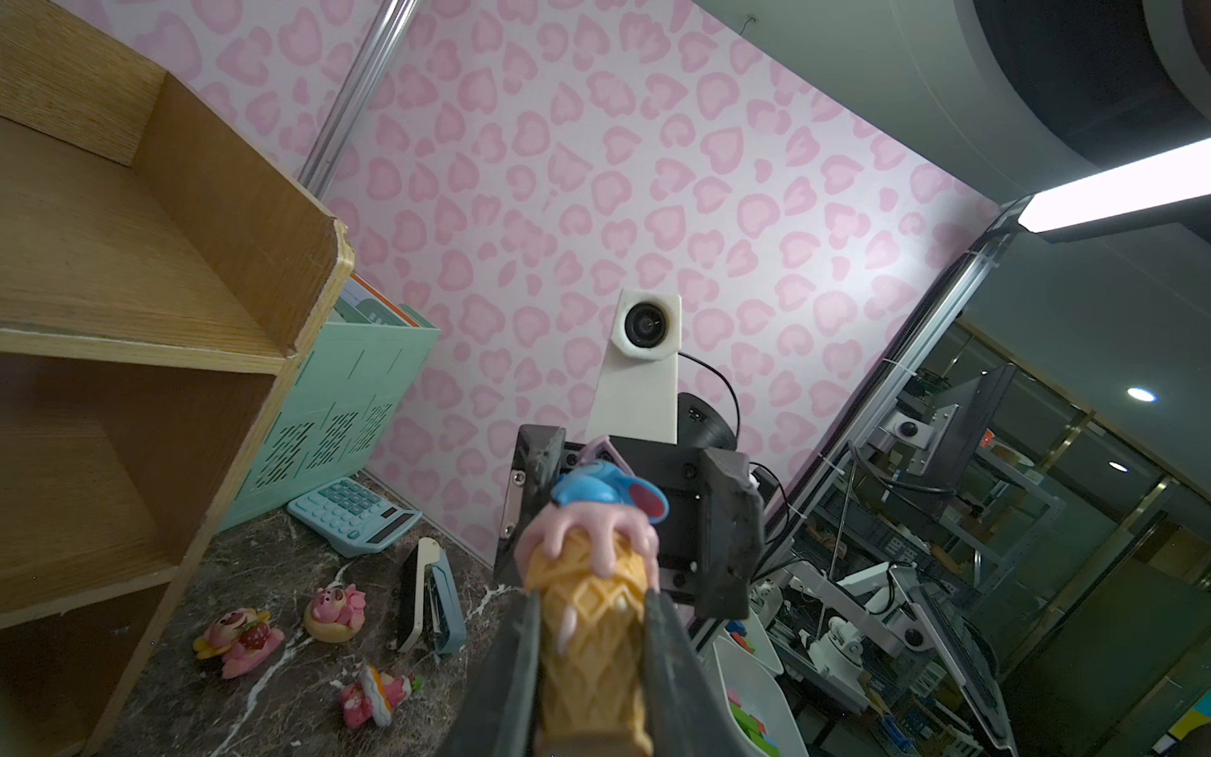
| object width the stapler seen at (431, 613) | 0.072 metres |
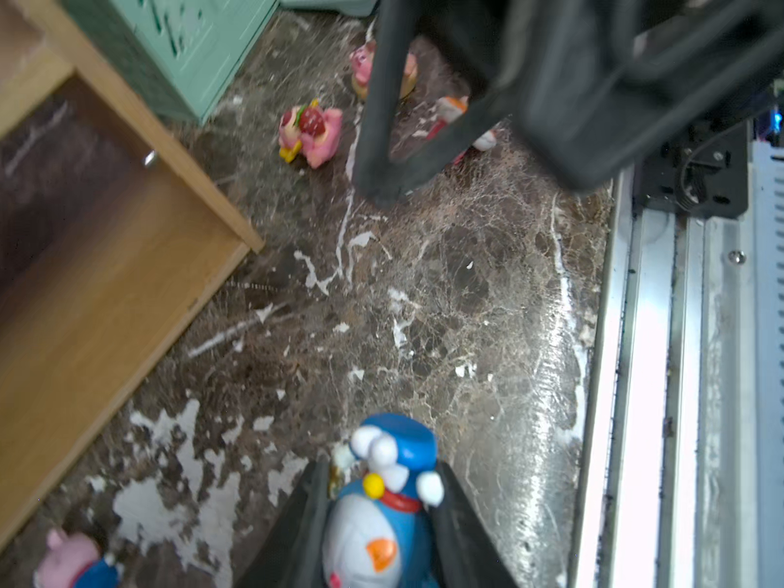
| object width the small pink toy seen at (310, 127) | 0.051 metres |
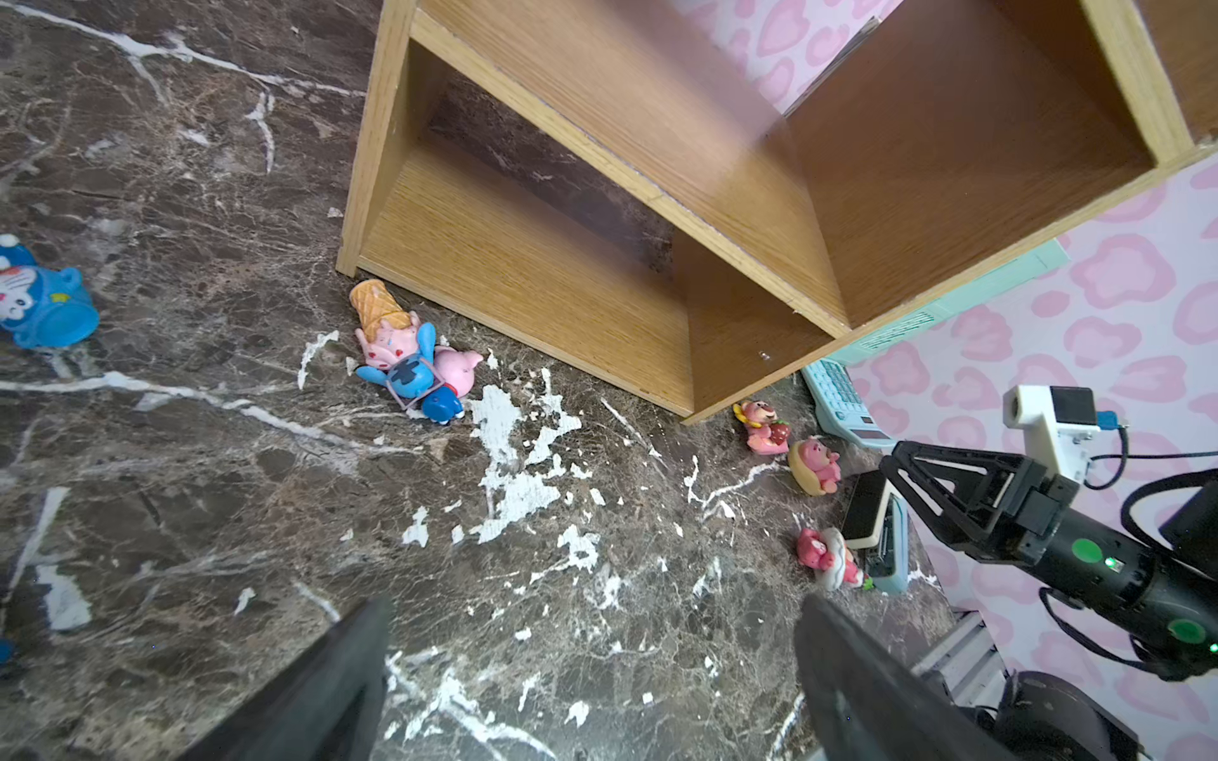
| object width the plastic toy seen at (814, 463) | 0.051 metres |
